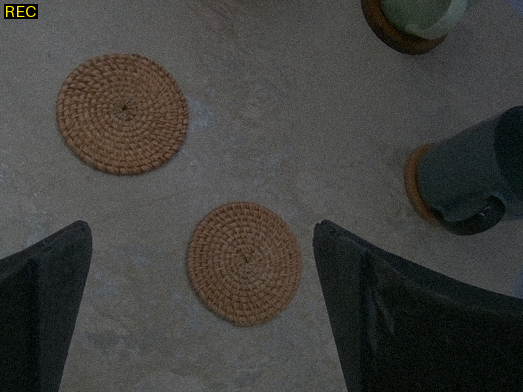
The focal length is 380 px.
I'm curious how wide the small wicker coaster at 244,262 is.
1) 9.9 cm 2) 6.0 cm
1

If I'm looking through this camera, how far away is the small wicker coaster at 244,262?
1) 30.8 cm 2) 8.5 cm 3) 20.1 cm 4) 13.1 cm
1

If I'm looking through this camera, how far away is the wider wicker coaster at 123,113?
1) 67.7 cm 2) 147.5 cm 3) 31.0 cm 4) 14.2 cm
3

